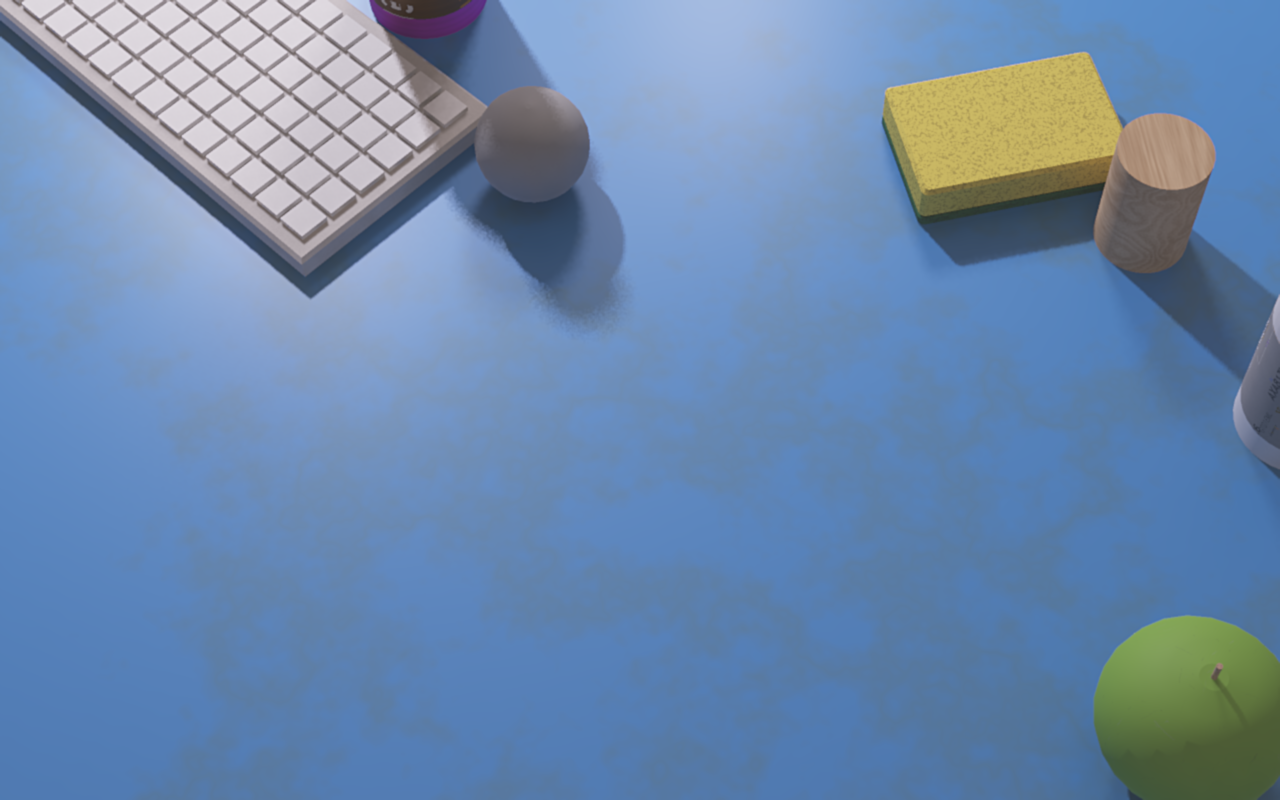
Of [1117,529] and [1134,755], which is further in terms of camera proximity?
[1117,529]

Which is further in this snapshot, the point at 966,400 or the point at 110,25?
the point at 110,25

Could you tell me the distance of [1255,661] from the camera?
79.7cm

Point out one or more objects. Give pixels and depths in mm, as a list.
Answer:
- cylinder [1153,192]: 931 mm
- ball [532,144]: 969 mm

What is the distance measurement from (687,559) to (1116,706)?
20.2 cm

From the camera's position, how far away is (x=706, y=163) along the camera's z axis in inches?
40.33

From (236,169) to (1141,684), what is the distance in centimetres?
50.5

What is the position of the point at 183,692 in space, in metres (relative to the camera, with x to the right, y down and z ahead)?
(-0.197, 0.126, 0.877)

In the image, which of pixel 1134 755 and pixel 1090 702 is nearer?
pixel 1134 755

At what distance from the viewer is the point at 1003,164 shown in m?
0.986

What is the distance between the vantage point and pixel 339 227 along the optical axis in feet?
3.250

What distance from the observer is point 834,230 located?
100.0cm

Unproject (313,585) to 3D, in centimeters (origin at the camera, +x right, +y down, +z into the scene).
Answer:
(-14.5, 8.2, 90.3)

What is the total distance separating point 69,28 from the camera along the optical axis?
1.060m

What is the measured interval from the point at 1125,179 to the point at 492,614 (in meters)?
0.352

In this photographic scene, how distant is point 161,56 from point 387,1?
0.393 feet

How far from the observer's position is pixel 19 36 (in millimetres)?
1081

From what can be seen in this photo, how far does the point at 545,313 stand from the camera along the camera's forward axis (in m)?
0.978
